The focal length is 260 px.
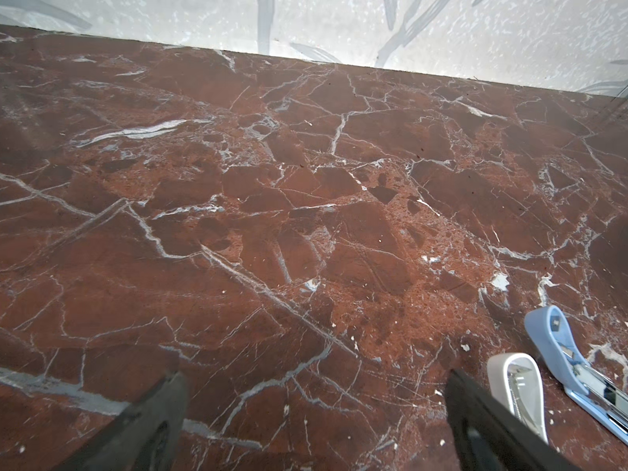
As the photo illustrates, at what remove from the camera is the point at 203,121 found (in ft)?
0.965

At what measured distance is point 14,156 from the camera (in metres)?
0.228

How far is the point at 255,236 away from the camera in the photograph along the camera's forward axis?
0.223 metres

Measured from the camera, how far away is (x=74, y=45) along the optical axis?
33.5 cm

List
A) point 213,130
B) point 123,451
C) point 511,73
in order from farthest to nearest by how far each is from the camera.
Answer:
point 511,73 → point 213,130 → point 123,451

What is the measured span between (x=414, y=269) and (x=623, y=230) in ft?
0.946

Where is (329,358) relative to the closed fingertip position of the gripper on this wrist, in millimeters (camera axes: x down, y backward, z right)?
(28, -86, 11)

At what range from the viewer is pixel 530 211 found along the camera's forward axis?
0.986 feet

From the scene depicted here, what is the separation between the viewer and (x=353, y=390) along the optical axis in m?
0.172

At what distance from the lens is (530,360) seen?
0.524ft

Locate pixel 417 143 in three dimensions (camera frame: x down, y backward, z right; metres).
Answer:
(-0.111, -0.339, 0.133)

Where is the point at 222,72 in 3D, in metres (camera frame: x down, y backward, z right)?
(-0.206, -0.356, -0.123)

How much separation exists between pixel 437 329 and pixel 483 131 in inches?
12.43

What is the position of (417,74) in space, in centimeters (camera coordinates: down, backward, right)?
(-25.9, -45.3, 17.7)

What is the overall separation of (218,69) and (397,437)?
0.420 m

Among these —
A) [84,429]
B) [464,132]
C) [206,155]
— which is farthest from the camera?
[464,132]

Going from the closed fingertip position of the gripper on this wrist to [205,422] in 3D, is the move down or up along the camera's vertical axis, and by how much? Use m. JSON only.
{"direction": "down", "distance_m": 0.049}

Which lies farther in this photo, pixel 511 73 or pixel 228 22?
pixel 511 73

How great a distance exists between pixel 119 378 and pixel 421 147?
358 millimetres

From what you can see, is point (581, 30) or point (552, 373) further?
point (581, 30)

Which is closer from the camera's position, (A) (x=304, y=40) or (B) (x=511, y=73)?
(A) (x=304, y=40)

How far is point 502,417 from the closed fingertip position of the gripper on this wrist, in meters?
0.056

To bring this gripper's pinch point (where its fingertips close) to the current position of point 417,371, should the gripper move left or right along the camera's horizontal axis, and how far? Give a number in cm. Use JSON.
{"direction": "right", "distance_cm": 7.3}

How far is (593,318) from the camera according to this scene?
234 millimetres

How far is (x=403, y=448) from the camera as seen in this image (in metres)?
0.159

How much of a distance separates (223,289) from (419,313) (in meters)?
0.152

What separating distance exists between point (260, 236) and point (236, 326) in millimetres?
72
